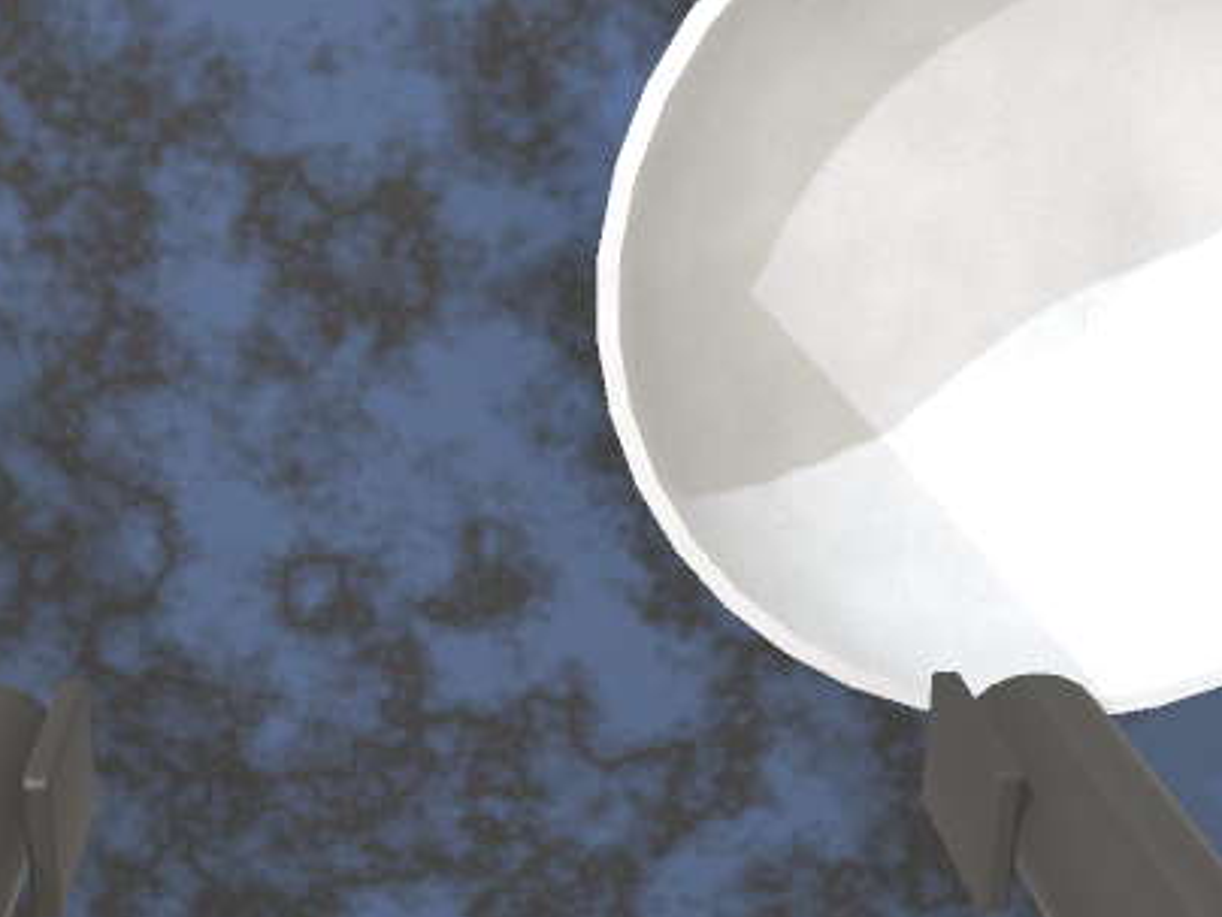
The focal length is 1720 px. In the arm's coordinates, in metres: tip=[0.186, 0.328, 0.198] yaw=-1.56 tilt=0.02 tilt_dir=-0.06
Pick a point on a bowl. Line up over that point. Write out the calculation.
Bowl: pixel (1060, 246)
Spot straight below the gripper: (456, 319)
Offset right in the image ≈ 0.099 m
Offset up in the image ≈ 0.012 m
Image right, in the arm's axes = (cos(yaw), sin(yaw)) = (cos(-1.56), sin(-1.56)) = (0.011, -1.000)
Image up, in the arm's axes = (-sin(yaw), cos(yaw)) = (1.000, 0.011)
Move = offset right · image right + offset up · image up = 0.099 · (0.011, -1.000) + 0.012 · (1.000, 0.011) = (0.013, -0.099) m
Target = tip + move = (0.186, 0.328) + (0.013, -0.099) = (0.199, 0.229) m
Length of the move = √(0.013² + (-0.099)²) = 0.100 m
Lined up already (within 0.02 m)? 0.100 ≥ 0.02, so no
